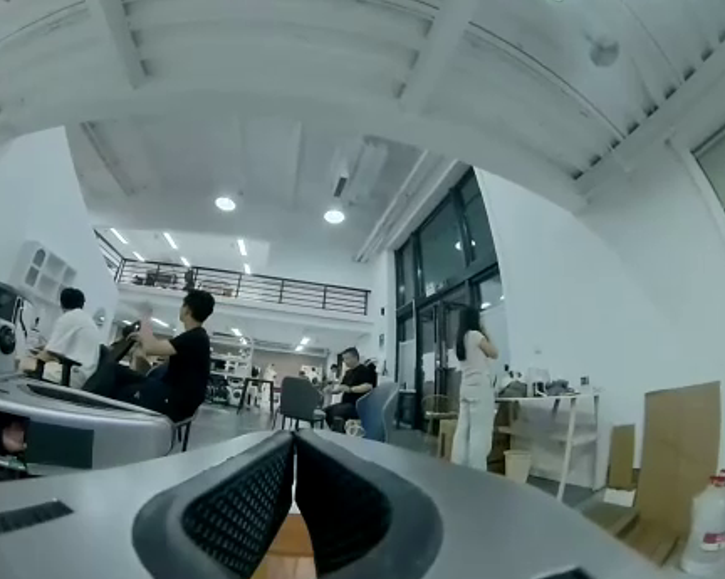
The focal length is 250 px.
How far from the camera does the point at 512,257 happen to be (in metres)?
3.09

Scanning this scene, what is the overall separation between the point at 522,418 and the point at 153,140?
308.07 inches

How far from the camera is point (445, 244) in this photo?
5217 millimetres

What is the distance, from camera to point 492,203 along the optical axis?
3508 mm

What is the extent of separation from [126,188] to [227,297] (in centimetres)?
440.7

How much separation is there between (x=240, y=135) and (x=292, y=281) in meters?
3.92

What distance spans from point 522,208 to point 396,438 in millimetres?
3795

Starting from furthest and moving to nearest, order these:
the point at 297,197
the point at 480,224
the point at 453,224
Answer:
the point at 297,197 → the point at 453,224 → the point at 480,224

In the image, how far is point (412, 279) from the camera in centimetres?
637.0

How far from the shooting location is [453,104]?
62.57 inches

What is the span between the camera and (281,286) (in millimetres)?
6636

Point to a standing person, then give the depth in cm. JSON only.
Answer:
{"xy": [475, 385], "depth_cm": 221.3}

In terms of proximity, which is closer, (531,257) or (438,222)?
(531,257)

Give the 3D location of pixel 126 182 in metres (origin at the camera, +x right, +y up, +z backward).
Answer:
(-6.093, 3.039, -4.557)

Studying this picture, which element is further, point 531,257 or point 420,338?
point 420,338

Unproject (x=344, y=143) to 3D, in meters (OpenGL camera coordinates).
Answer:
(-0.250, 2.939, -4.715)

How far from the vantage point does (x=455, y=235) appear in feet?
16.12

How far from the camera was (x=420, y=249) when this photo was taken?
246.13 inches
